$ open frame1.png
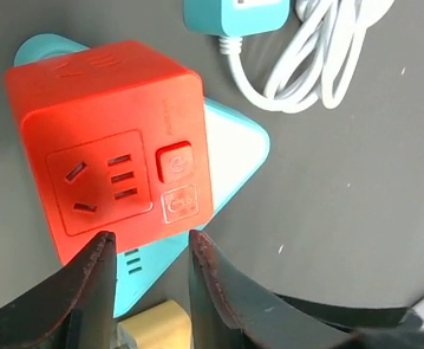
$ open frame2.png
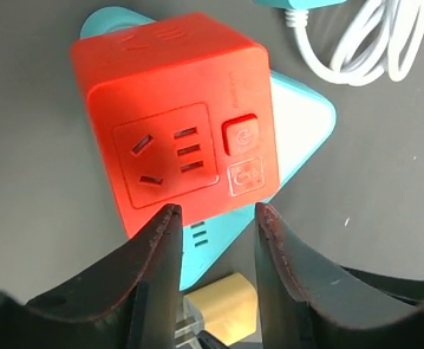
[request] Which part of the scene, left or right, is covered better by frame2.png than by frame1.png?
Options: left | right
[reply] left
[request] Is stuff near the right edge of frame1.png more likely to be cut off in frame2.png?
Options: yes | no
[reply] yes
